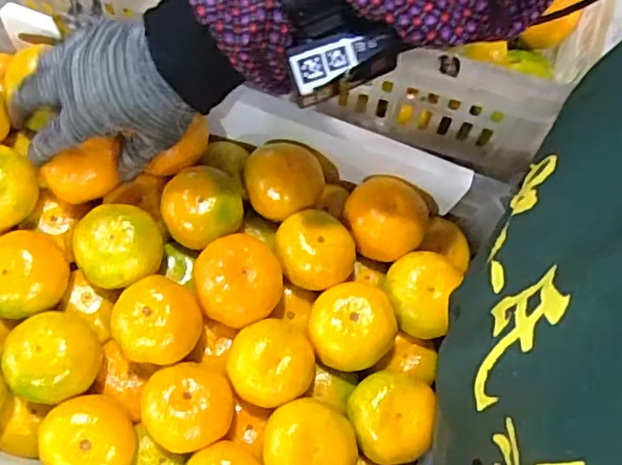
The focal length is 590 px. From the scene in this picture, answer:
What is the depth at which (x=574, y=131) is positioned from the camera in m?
0.248

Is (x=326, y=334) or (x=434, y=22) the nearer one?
(x=434, y=22)

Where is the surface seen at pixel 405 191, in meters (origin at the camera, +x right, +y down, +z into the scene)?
(0.077, -0.033, 0.497)

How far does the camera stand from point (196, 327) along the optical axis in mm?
437

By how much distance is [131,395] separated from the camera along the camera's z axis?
1.457 ft

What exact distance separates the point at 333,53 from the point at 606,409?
261 millimetres

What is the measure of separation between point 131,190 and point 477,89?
11.57 inches

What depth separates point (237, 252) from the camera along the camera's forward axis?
1.473 ft

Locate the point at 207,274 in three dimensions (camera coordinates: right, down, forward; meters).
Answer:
(-0.079, 0.032, 0.442)

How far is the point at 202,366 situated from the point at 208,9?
0.248m

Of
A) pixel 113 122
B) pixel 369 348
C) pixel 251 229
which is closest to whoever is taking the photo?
pixel 113 122

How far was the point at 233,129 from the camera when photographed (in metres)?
0.520

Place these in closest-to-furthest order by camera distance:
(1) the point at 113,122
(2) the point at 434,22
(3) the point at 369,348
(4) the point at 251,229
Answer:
1. (2) the point at 434,22
2. (1) the point at 113,122
3. (3) the point at 369,348
4. (4) the point at 251,229

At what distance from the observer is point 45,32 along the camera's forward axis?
486mm

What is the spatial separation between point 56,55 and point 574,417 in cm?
40.1

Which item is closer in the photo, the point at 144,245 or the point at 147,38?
the point at 147,38

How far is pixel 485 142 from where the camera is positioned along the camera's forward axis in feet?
1.886

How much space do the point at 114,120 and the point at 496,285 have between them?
10.94 inches

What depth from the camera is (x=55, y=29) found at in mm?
481

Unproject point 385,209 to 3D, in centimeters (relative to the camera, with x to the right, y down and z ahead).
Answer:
(5.9, -1.8, 48.4)

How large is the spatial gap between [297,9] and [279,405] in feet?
0.888

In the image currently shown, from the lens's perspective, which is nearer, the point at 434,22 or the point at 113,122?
the point at 434,22

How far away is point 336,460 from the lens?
0.408 m
